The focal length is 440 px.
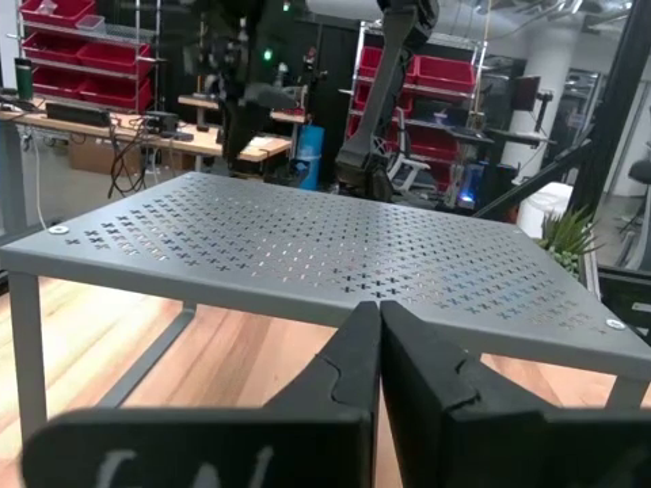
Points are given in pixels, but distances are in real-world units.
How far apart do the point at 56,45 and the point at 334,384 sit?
5.853 m

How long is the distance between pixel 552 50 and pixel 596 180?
3930 millimetres

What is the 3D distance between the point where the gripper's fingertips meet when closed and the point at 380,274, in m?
0.142

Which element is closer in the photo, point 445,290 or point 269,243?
point 445,290

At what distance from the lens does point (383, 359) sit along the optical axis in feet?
0.297

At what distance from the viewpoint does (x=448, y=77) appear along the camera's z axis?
3950mm

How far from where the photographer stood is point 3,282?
1.557 ft

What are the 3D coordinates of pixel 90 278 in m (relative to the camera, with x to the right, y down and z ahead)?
(-0.115, 0.017, 0.217)

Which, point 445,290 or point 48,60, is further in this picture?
point 48,60

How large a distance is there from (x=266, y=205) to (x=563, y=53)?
4.491 metres

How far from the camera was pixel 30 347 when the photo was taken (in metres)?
0.239

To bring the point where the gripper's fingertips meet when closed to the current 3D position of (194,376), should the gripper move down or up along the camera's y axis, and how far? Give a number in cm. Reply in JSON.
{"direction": "down", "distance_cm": 9.5}

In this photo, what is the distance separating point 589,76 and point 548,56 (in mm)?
405

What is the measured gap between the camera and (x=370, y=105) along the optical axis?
72.6cm

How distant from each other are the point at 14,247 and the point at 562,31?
4.694m

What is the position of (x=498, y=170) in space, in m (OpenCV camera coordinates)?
(1.449, -0.617, 3.619)

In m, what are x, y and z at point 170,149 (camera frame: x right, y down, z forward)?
(-0.680, -0.414, 1.956)

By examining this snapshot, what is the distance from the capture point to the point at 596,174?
71.7 centimetres

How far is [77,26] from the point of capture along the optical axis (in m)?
4.630

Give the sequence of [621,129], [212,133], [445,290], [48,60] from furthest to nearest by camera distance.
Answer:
1. [48,60]
2. [212,133]
3. [621,129]
4. [445,290]

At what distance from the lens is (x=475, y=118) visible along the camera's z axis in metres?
3.777

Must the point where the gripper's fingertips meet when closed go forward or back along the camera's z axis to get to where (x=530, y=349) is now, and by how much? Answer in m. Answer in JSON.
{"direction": "forward", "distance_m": 0.092}

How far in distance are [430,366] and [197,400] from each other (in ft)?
1.079

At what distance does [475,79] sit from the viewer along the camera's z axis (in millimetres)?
3916

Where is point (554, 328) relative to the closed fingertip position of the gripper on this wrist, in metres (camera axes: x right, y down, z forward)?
(0.099, 0.022, 0.103)

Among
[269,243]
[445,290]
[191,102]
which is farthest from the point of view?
[191,102]

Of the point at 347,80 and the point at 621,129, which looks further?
the point at 347,80
